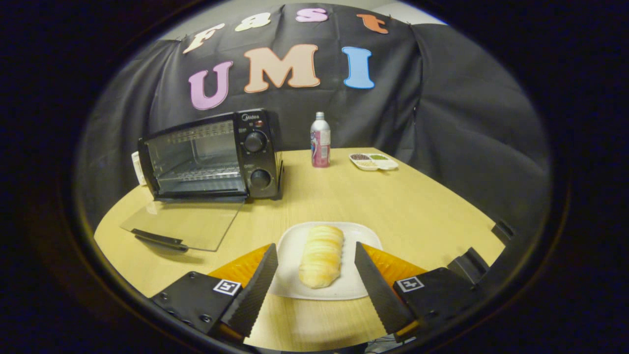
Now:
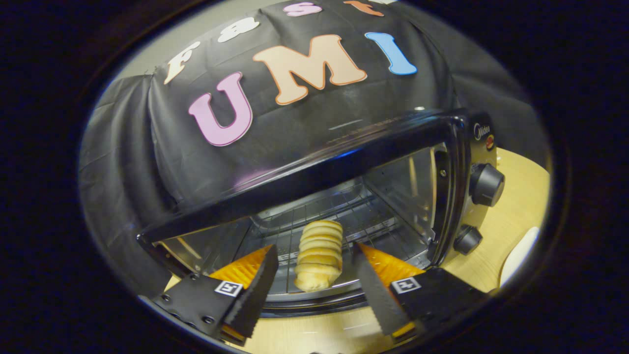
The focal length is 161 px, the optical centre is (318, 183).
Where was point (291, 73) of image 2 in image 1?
[263, 70]
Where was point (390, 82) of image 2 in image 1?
[339, 92]
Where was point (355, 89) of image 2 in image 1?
[306, 92]
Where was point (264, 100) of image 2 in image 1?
[238, 86]
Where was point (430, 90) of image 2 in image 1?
[377, 106]
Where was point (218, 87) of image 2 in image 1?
[214, 68]
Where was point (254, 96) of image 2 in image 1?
[234, 81]
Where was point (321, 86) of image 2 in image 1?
[279, 85]
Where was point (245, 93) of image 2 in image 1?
[229, 78]
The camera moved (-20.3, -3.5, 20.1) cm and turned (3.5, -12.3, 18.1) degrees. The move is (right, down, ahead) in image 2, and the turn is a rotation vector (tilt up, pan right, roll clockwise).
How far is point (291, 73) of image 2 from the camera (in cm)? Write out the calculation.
Match in image 1: (263, 70)
Lens distortion: too large to triangulate
Depth by eye ≈ 43.9 cm
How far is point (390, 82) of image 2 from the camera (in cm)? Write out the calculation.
Match in image 1: (339, 92)
Lens distortion: too large to triangulate
Depth by eye ≈ 46.1 cm
